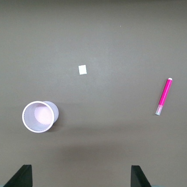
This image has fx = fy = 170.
- Does the TCP fall short of the small pale tag @ (82,70) after 69 cm along its heading?
= No.
- vertical distance from gripper axis to the small pale tag @ (82,70) (tool frame) (centimetres)? Positive means up.
= 14.6
